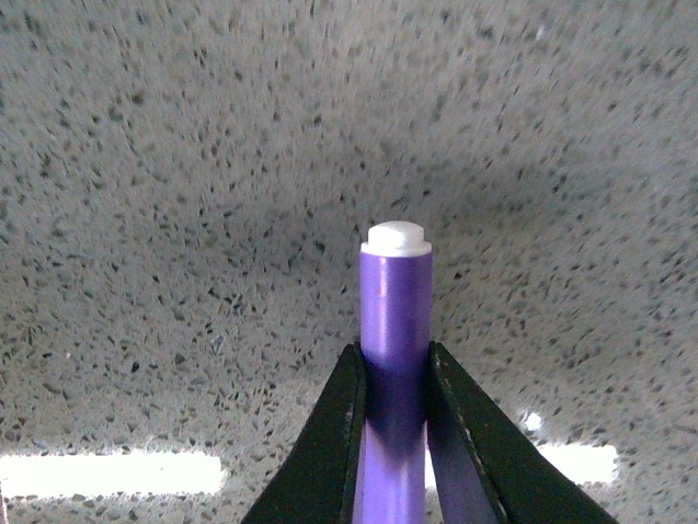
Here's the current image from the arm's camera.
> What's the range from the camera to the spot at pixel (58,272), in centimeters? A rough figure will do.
10 cm.
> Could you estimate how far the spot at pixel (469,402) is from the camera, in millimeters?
77 mm.
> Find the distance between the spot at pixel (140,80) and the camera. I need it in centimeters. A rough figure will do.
10 cm.
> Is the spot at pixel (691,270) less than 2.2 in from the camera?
Nope.
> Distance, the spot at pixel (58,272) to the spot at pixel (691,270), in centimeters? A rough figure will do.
16 cm.
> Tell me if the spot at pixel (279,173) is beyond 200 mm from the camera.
Nope.
